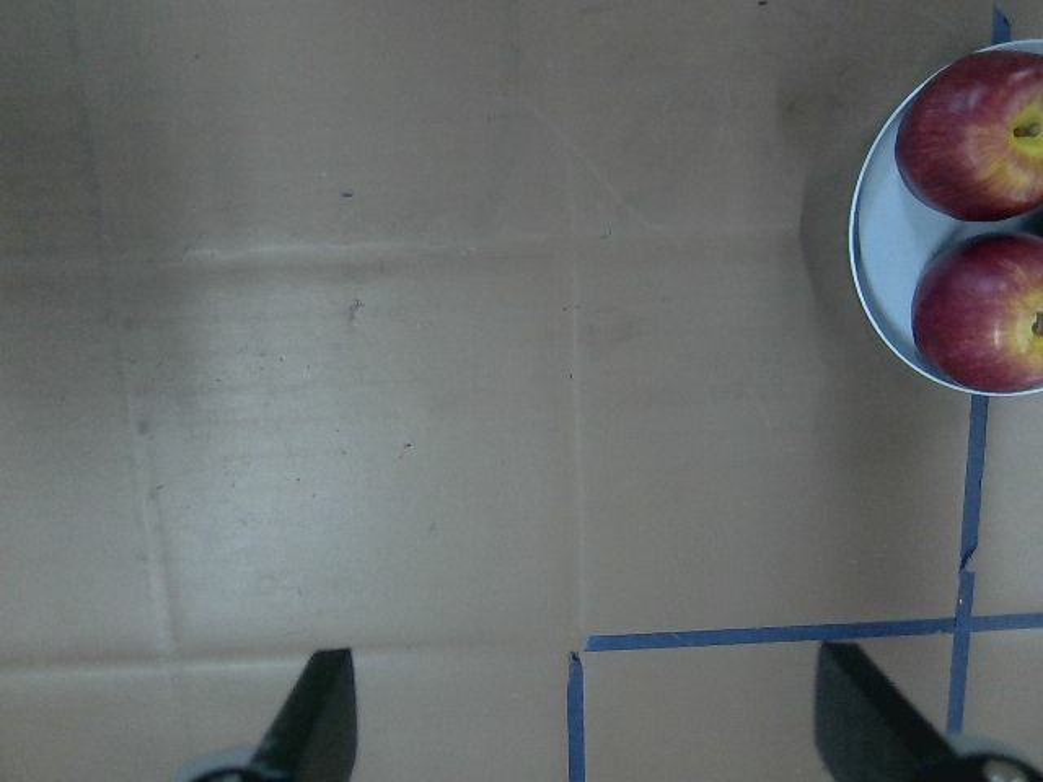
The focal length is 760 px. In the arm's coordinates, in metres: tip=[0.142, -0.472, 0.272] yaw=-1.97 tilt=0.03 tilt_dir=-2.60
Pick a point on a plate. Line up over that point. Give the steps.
Plate: at (897, 235)
Spot straight below the gripper: (540, 439)
Offset right in the picture ≈ 0.193 m
Offset up in the picture ≈ 0.108 m
Picture right, in the arm's axes = (cos(yaw), sin(yaw)) = (cos(-1.97), sin(-1.97)) = (-0.389, -0.921)
Picture up, in the arm's axes = (-sin(yaw), cos(yaw)) = (0.921, -0.389)
Move = offset right × picture right + offset up × picture up = 0.193 × (-0.389, -0.921) + 0.108 × (0.921, -0.389) = (0.024, -0.220) m
New position = tip + move = (0.142, -0.472) + (0.024, -0.220) = (0.166, -0.692) m
Length of the move = √(0.024² + (-0.220)²) = 0.221 m
Lined up before moving (within 0.02 m)? 0.221 ≥ 0.02, so no
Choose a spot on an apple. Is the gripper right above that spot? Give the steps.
Apple: at (968, 145)
Spot straight below the gripper: (540, 439)
Offset right in the picture ≈ 0.192 m
Offset up in the picture ≈ 0.142 m
Picture right, in the arm's axes = (cos(yaw), sin(yaw)) = (cos(-1.97), sin(-1.97)) = (-0.389, -0.921)
Picture up, in the arm's axes = (-sin(yaw), cos(yaw)) = (0.921, -0.389)
Move = offset right × picture right + offset up × picture up = 0.192 × (-0.389, -0.921) + 0.142 × (0.921, -0.389) = (0.056, -0.232) m
New position = tip + move = (0.142, -0.472) + (0.056, -0.232) = (0.198, -0.704) m
Length of the move = √(0.056² + (-0.232)²) = 0.239 m
Lined up (within 0.02 m)? 0.239 ≥ 0.02, so no
